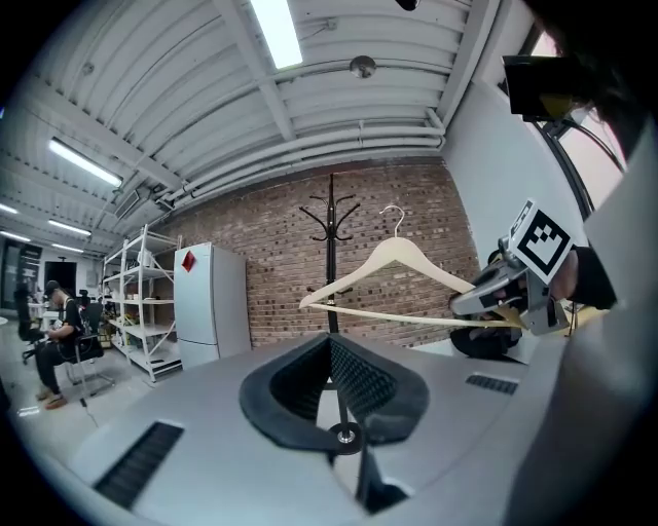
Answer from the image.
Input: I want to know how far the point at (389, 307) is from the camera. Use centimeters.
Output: 144.4 centimeters
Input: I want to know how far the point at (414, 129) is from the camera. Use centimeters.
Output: 122.3 centimeters
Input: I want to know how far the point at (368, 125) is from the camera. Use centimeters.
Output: 153.1 centimeters
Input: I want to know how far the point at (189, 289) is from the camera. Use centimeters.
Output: 107.2 centimeters
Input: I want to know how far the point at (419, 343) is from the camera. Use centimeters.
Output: 134.3 centimeters
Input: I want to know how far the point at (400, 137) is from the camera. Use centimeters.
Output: 140.4 centimeters
